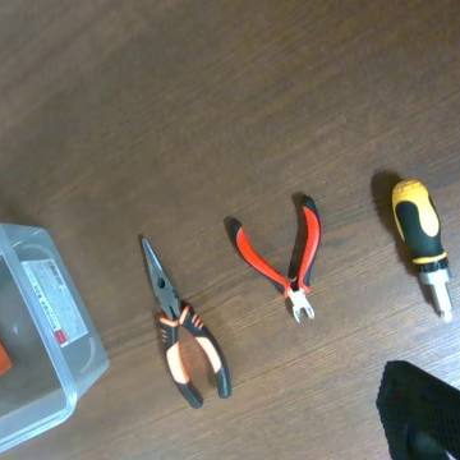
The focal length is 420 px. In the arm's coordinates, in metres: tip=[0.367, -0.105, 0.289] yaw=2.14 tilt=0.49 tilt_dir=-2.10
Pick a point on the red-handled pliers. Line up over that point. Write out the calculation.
Red-handled pliers: at (291, 288)
Spot straight below the gripper: (256, 269)
Error right in the picture: about 0.030 m
Error up in the picture: about -0.016 m
Picture right, in the arm's axes = (cos(yaw), sin(yaw)) = (cos(2.14), sin(2.14)) = (-0.539, 0.842)
Picture up, in the arm's axes = (-sin(yaw), cos(yaw)) = (-0.842, -0.539)
Move = error right * picture right + error up * picture up = 0.030 * (-0.539, 0.842) + (-0.016) * (-0.842, -0.539) = (-0.003, 0.034) m
Goal = tip + move = (0.367, -0.105) + (-0.003, 0.034) = (0.364, -0.071) m
Length of the move = sqrt((-0.003)^2 + 0.034^2) = 0.034 m
Lined up already (within 0.02 m)? 0.034 >= 0.02, so no
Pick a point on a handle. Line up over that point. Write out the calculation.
Handle: at (414, 212)
Spot straight below the gripper: (256, 269)
Error right in the picture: about 0.124 m
Error up in the picture: about 0.050 m
Picture right, in the arm's axes = (cos(yaw), sin(yaw)) = (cos(2.14), sin(2.14)) = (-0.539, 0.842)
Picture up, in the arm's axes = (-sin(yaw), cos(yaw)) = (-0.842, -0.539)
Move = error right * picture right + error up * picture up = 0.124 * (-0.539, 0.842) + 0.050 * (-0.842, -0.539) = (-0.109, 0.077) m
Goal = tip + move = (0.367, -0.105) + (-0.109, 0.077) = (0.258, -0.028) m
Length of the move = sqrt((-0.109)^2 + 0.077^2) = 0.133 m
Lined up already (within 0.02 m)? 0.133 >= 0.02, so no
